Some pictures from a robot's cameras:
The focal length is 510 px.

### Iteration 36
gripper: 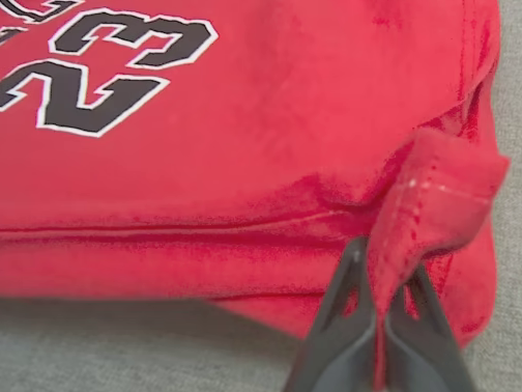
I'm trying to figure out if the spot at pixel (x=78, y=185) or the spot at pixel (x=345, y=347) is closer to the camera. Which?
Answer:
spot at pixel (x=345, y=347)
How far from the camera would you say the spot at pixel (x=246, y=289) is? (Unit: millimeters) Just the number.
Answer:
146
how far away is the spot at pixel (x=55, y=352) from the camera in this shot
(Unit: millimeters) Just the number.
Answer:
165

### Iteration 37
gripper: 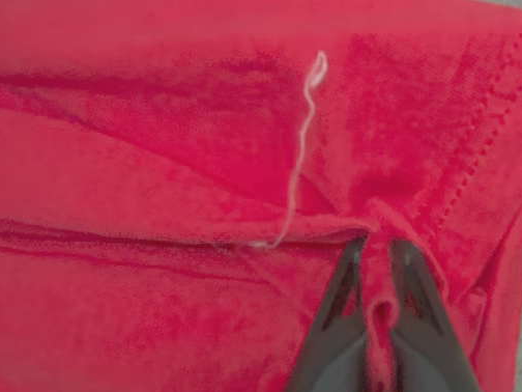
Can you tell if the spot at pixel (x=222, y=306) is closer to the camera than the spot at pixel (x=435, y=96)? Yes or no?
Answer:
no
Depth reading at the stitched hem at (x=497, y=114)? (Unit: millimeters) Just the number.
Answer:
98
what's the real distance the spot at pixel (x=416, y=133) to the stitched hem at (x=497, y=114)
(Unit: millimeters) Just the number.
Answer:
17
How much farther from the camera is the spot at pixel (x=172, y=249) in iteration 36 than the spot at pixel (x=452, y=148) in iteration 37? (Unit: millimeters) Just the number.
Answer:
58

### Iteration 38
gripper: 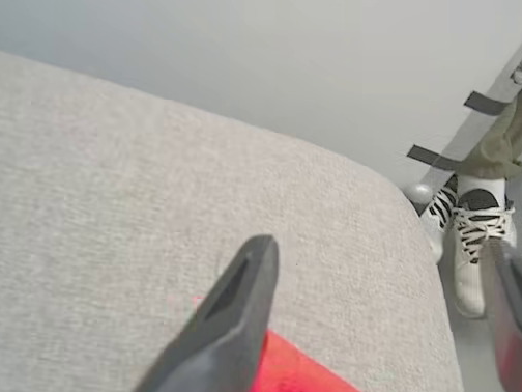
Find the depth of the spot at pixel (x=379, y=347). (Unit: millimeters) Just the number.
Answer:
303
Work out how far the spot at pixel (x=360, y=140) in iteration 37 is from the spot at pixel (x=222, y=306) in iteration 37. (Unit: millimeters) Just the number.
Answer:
51

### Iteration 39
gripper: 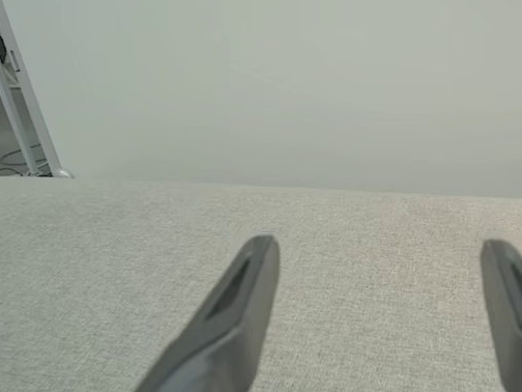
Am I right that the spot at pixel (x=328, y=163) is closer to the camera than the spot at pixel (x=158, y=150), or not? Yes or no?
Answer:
yes
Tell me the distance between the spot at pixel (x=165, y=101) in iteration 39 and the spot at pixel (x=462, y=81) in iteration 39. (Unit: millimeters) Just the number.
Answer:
456
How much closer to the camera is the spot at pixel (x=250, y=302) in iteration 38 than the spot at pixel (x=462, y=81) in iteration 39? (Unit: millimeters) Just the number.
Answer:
518
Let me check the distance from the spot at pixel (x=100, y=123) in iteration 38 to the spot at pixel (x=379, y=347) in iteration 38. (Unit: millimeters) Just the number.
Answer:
224
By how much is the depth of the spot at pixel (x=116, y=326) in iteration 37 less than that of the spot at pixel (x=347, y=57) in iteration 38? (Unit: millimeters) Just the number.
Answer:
394
